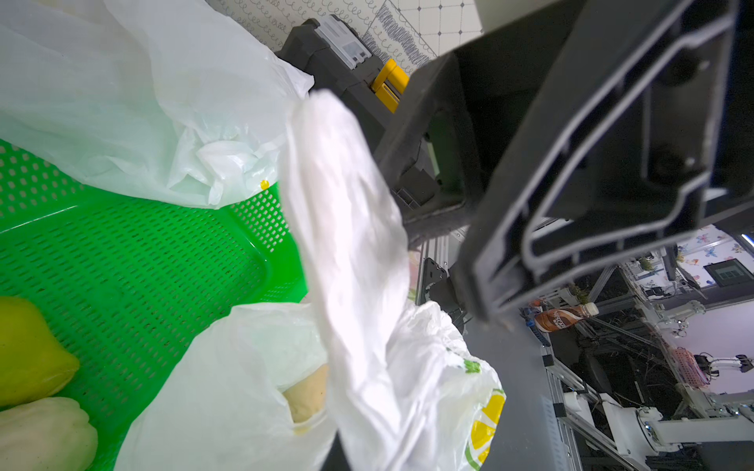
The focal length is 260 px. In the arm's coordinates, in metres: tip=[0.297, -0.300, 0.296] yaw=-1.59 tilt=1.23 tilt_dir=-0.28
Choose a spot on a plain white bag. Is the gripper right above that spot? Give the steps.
Plain white bag: at (145, 95)
Going straight down, the gripper lands at: (213, 428)
Gap right in the image ≈ -0.167 m
Gap up in the image ≈ 0.236 m
Image right, in the arm's axes = (cos(yaw), sin(yaw)) = (cos(-1.59), sin(-1.59)) = (-0.019, -1.000)
Image up, in the arm's axes = (-sin(yaw), cos(yaw)) = (1.000, -0.019)
Move = gap right × image right + gap up × image up = -0.167 × (-0.019, -1.000) + 0.236 × (1.000, -0.019) = (0.239, 0.163) m
New position = tip + move = (0.297, -0.300) + (0.239, 0.163) = (0.536, -0.137) m
Distance to move = √(0.239² + 0.163²) = 0.289 m
Lined up (within 0.02 m)? 0.289 ≥ 0.02, so no
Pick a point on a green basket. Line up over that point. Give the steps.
Green basket: at (129, 270)
Going straight down, the gripper lands at: (213, 428)
Gap right in the image ≈ -0.127 m
Gap up in the image ≈ 0.126 m
Image right, in the arm's axes = (cos(yaw), sin(yaw)) = (cos(-1.59), sin(-1.59)) = (-0.019, -1.000)
Image up, in the arm's axes = (-sin(yaw), cos(yaw)) = (1.000, -0.019)
Move = gap right × image right + gap up × image up = -0.127 × (-0.019, -1.000) + 0.126 × (1.000, -0.019) = (0.128, 0.125) m
New position = tip + move = (0.297, -0.300) + (0.128, 0.125) = (0.425, -0.175) m
Distance to move = √(0.128² + 0.125²) = 0.179 m
Lined up already (within 0.02 m)? 0.179 ≥ 0.02, so no
